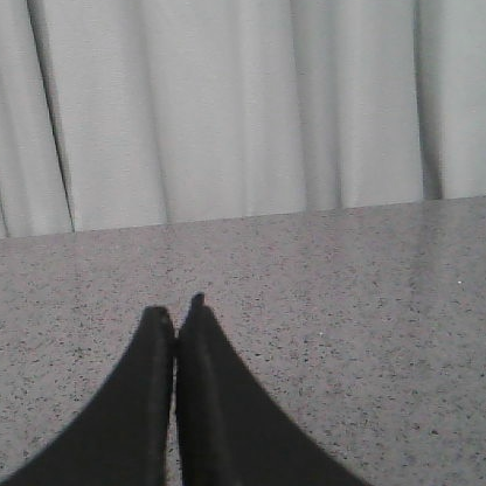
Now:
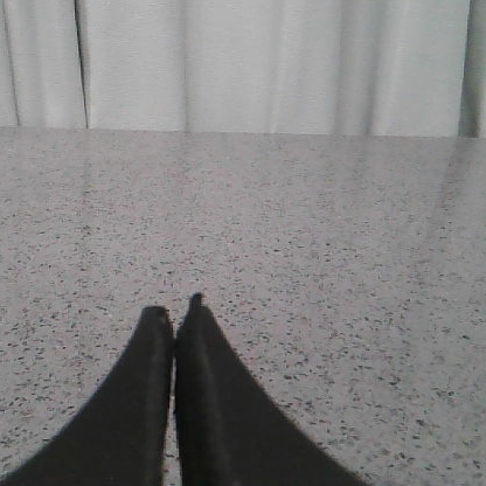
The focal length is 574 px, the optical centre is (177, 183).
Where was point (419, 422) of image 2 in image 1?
out of view
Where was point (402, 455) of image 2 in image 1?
out of view
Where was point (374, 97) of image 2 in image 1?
[340, 172]
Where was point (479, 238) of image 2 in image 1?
[448, 314]
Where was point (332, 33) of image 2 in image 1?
[292, 120]
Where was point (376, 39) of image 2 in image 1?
[334, 119]
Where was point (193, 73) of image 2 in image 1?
[168, 168]
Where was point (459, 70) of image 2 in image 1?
[415, 139]
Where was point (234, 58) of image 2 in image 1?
[204, 152]
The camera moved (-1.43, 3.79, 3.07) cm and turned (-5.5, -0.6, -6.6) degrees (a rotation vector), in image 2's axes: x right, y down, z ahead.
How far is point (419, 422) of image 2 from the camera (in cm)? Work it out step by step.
In image 1: out of view, so can't triangulate
Depth by eye: about 22.8 cm
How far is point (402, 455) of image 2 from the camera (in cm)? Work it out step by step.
In image 1: out of view, so can't triangulate
Depth by eye: about 21.3 cm
